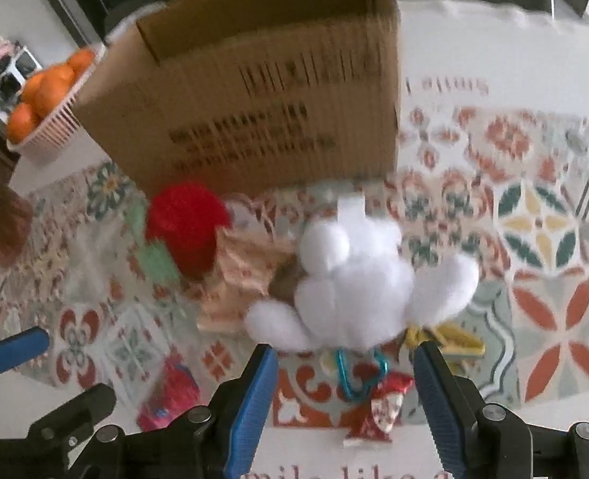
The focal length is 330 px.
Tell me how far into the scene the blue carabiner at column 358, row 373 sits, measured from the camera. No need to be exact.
22 cm
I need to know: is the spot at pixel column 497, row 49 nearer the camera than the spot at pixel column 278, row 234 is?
no
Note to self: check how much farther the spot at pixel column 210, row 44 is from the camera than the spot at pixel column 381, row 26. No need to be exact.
15 cm
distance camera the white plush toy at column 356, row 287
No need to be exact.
18 cm
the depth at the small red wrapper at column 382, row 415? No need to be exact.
18 cm
